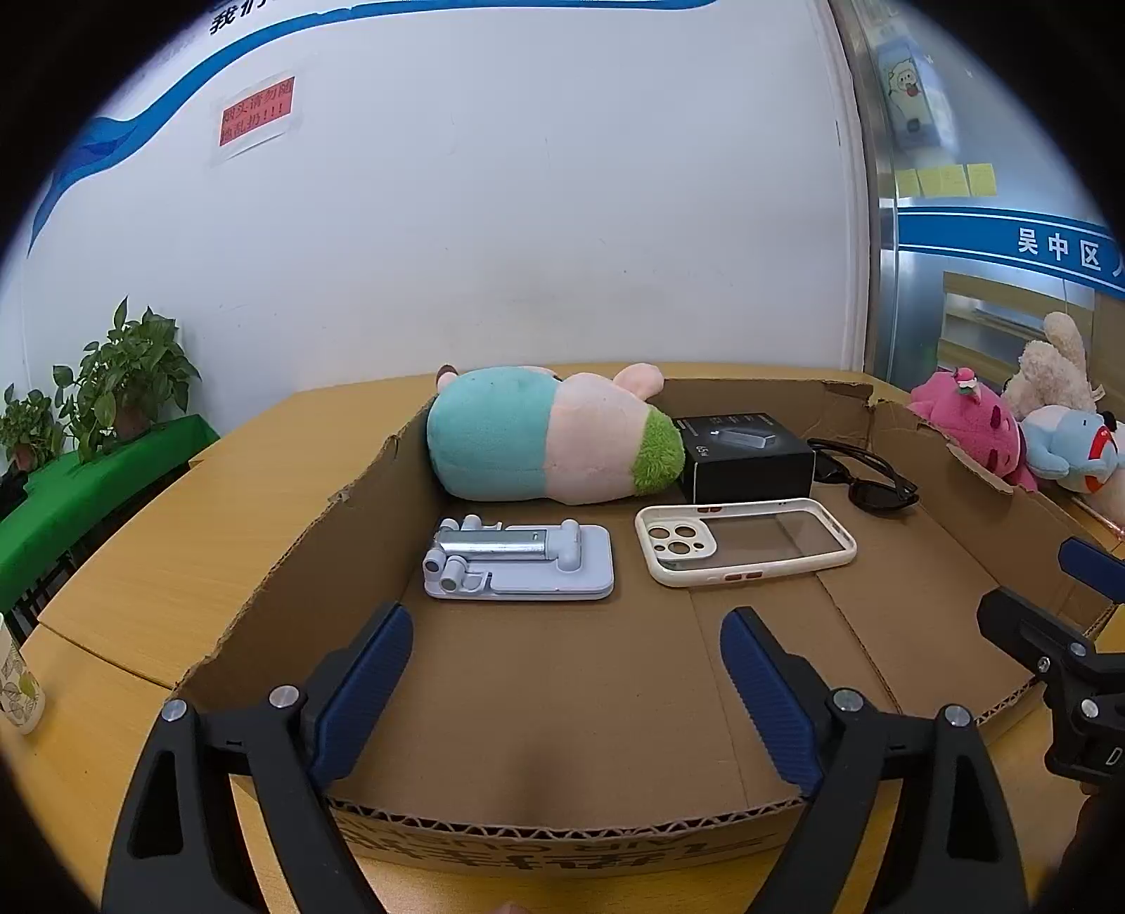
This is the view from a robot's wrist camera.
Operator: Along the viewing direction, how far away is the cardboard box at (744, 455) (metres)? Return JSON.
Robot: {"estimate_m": 0.294}
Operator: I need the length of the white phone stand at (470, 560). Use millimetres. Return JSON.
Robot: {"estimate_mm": 106}
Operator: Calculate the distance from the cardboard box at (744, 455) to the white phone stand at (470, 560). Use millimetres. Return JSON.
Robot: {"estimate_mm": 201}
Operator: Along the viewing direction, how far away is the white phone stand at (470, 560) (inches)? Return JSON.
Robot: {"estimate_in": 9.5}
